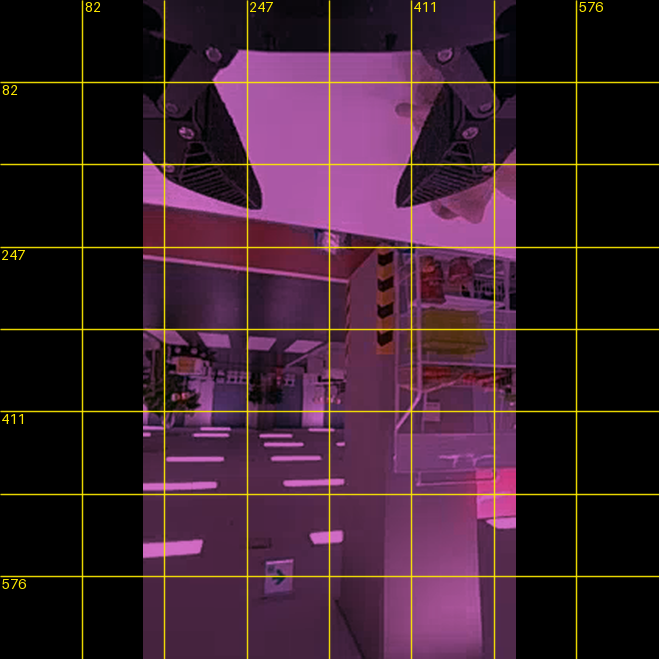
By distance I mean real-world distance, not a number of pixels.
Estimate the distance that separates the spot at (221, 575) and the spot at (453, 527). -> It's about 2.17 m.
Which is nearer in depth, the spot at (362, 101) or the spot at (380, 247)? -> The spot at (362, 101), by the look of it.
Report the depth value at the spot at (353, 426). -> Roughly 2.68 m from the viewpoint.
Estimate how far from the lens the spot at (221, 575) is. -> 3.00 m or so.
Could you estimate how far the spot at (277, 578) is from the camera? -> Approximately 2.69 m.
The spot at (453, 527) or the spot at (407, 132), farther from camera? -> The spot at (453, 527) is deeper.
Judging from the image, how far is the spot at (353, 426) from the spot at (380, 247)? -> Around 1.39 m, point to point.
